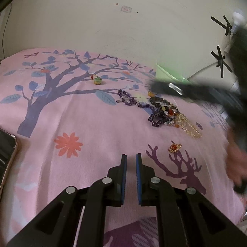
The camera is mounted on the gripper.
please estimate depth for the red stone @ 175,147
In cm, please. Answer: Depth: 17.2 centimetres.
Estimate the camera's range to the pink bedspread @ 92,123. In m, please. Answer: 0.152 metres.
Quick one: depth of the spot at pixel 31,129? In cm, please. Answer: Somewhere near 11.1 centimetres.
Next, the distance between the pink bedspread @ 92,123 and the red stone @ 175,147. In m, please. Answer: Roughly 0.132 metres.
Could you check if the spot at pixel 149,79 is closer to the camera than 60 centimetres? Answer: yes
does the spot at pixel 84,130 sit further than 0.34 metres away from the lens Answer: no
